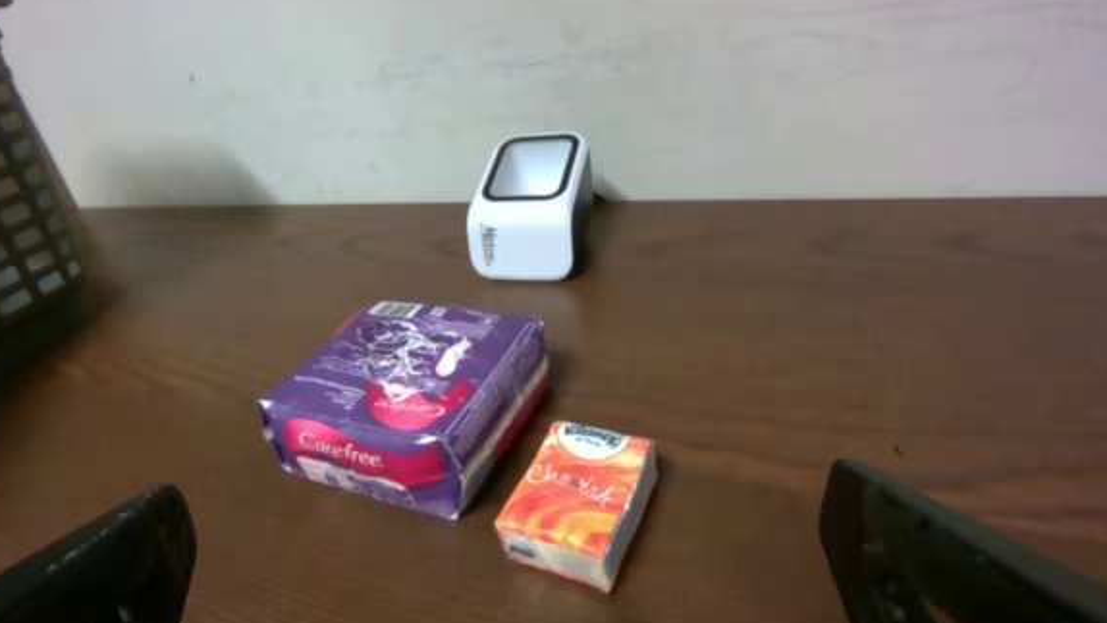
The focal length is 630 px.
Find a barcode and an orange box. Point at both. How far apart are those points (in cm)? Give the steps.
Barcode: at (388, 307), depth ≈ 39.8 cm
Orange box: at (567, 519), depth ≈ 27.0 cm
Difference in the image plane ≈ 13.4 cm
Depth difference = 39.8 - 27.0 = 12.8 cm
Distance = sqrt(difference in the image plane^2 + depth difference^2) = sqrt(13.4^2 + 12.8^2) = 18.5 cm
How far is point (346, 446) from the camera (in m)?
0.312
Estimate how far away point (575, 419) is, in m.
0.363
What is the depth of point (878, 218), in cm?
50.2
